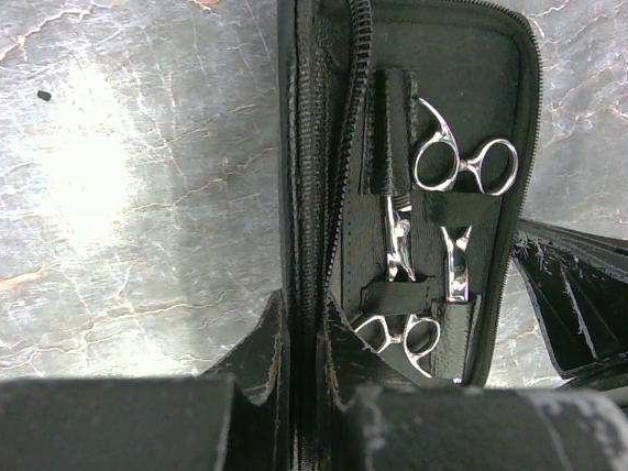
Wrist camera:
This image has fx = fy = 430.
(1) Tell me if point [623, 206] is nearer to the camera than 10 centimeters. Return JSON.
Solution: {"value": false}
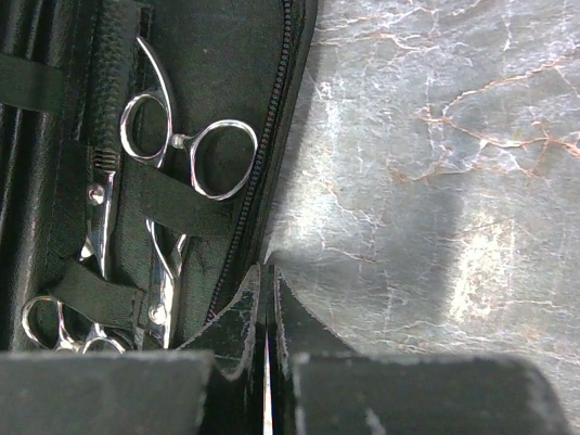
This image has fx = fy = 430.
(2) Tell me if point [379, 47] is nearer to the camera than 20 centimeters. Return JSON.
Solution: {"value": true}
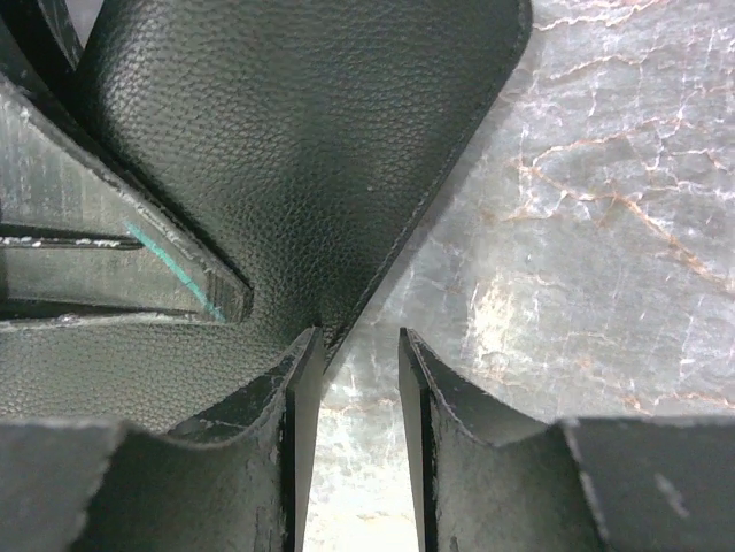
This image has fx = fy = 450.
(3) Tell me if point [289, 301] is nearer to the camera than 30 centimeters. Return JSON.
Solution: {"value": true}
